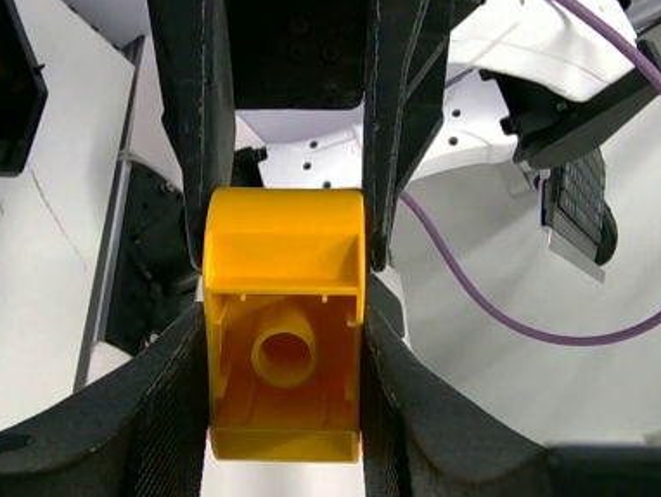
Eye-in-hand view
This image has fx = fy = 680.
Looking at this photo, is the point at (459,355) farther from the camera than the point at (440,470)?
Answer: yes
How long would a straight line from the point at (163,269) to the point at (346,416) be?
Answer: Estimated: 0.472 metres.
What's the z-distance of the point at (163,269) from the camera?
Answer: Somewhere near 0.584 metres.
